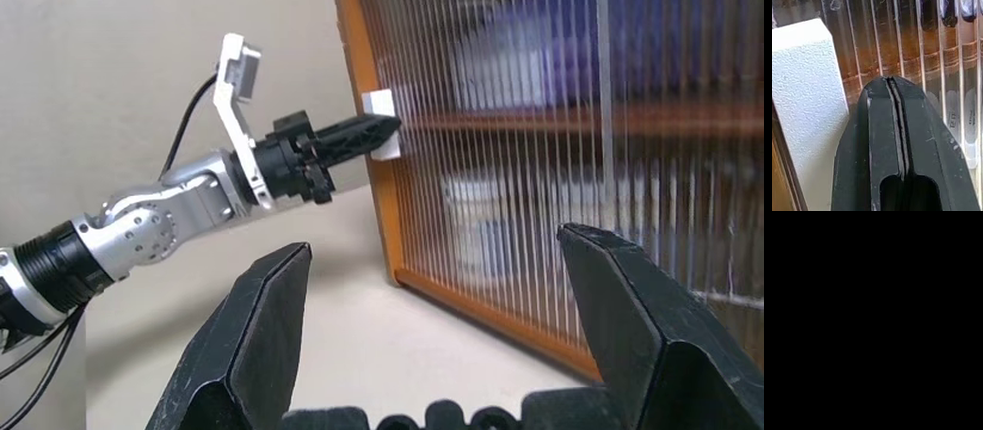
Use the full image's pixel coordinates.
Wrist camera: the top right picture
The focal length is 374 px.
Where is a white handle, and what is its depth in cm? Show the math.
Pixel: (803, 98)
Edge pixels: (781, 125), (847, 108)
Apparent size = √((847 - 781)² + (125 - 108)²) = 68 px
Actual size ≈ 1.7 cm
Depth = focal length · actual size / apparent size = 374 · 1.7 / 68 = 9.3 cm
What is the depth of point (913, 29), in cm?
12.1
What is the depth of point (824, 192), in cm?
10.4
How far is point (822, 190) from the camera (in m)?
0.104
